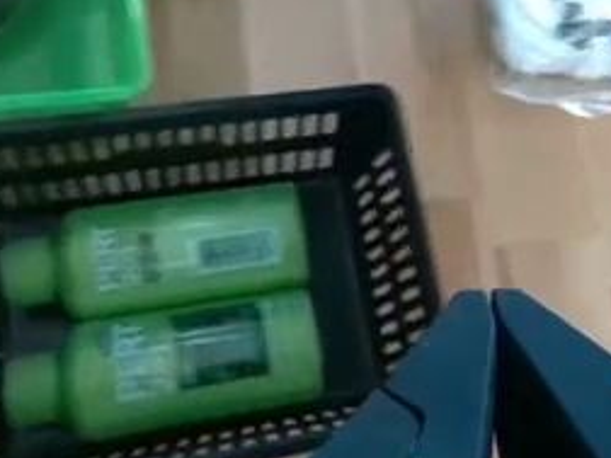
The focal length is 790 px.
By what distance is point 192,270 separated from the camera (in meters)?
0.270

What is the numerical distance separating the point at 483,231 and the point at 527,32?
0.275 feet

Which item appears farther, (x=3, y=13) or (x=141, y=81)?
(x=3, y=13)

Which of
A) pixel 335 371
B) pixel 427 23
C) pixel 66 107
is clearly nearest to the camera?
pixel 66 107

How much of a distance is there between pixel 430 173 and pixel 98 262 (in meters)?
0.129

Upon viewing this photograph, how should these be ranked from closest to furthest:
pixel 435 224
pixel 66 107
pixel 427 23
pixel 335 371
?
pixel 66 107
pixel 335 371
pixel 435 224
pixel 427 23

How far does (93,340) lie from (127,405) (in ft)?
0.079

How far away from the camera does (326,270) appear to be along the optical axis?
0.974 feet

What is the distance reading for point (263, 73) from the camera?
0.321 m

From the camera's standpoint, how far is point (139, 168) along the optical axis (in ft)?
0.915

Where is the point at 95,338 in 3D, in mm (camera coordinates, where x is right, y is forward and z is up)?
(-66, 266, -34)

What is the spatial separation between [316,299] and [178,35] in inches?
4.79

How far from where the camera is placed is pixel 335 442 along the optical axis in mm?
66

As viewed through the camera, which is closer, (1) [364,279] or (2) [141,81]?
(2) [141,81]

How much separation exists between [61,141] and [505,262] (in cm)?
16.7

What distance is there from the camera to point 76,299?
0.270 metres

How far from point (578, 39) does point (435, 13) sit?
0.208 ft

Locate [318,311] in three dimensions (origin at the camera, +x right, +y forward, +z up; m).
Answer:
(0.006, 0.291, -0.030)

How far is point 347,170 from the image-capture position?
0.294 m

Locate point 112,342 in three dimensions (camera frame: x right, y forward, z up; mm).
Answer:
(-60, 266, -36)

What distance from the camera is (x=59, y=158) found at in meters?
0.268

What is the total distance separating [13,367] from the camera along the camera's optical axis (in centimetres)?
26.6

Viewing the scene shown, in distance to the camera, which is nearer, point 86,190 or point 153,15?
point 86,190
